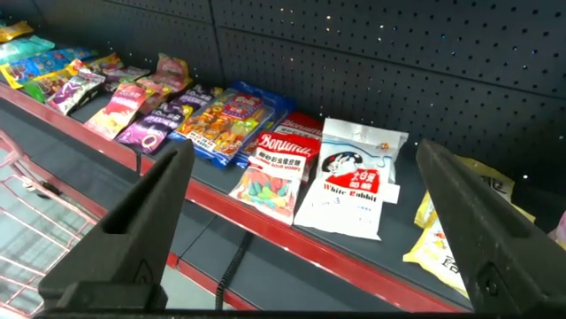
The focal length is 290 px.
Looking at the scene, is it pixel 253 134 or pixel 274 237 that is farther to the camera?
pixel 253 134

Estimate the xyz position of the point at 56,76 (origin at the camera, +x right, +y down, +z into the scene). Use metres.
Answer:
(-0.646, -0.241, 0.821)

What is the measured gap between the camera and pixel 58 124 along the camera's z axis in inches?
29.37

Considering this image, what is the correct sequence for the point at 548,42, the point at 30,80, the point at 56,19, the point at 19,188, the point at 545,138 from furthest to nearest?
1. the point at 19,188
2. the point at 56,19
3. the point at 30,80
4. the point at 545,138
5. the point at 548,42

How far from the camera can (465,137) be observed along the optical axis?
55.5 cm

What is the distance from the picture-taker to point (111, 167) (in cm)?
113.3

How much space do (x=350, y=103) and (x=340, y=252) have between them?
1.068ft

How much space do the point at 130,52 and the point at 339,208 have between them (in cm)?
83.4

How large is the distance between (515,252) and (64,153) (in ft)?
4.878

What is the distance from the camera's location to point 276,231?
0.498 m

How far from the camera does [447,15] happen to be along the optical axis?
0.440 meters

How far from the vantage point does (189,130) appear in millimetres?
615

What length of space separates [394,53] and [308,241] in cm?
36.1

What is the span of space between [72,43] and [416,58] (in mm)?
1168

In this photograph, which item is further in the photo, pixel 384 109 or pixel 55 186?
pixel 55 186

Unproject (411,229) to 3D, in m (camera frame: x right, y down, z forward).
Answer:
(0.211, 0.112, 0.476)

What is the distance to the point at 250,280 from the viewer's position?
0.827m

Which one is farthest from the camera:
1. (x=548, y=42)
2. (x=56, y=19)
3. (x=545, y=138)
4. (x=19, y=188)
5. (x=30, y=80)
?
(x=19, y=188)

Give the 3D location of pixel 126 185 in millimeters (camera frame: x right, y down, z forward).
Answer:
(-581, 90, 1077)

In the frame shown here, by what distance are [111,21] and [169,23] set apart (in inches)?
9.97

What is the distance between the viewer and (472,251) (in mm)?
91

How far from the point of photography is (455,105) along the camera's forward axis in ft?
1.714

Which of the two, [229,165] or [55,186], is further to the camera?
[55,186]
